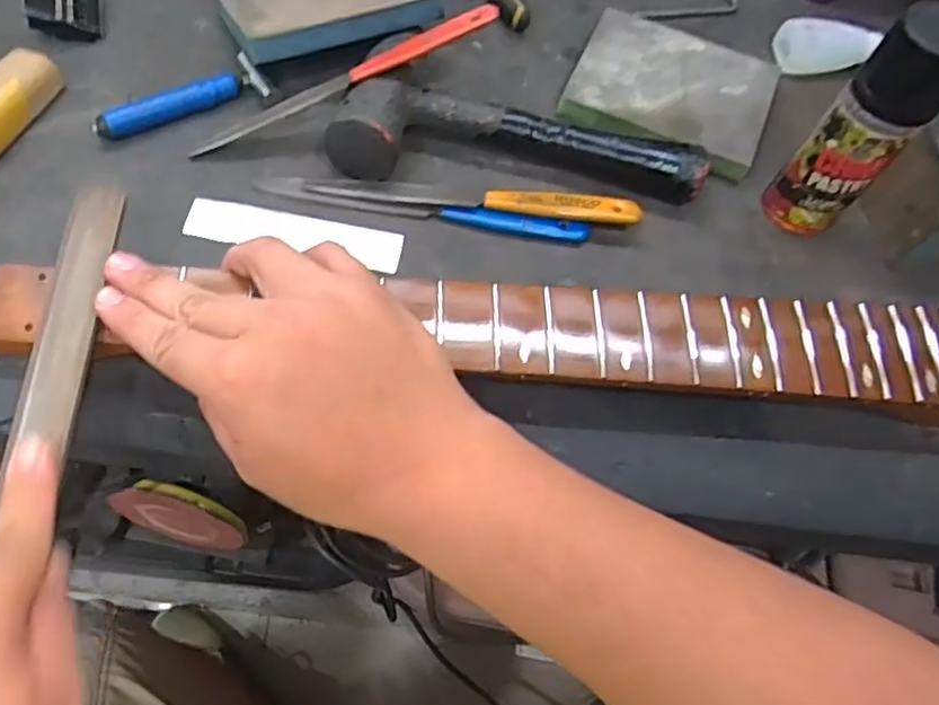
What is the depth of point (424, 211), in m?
0.39
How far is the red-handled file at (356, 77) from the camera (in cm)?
39.0
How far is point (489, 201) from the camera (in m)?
0.38
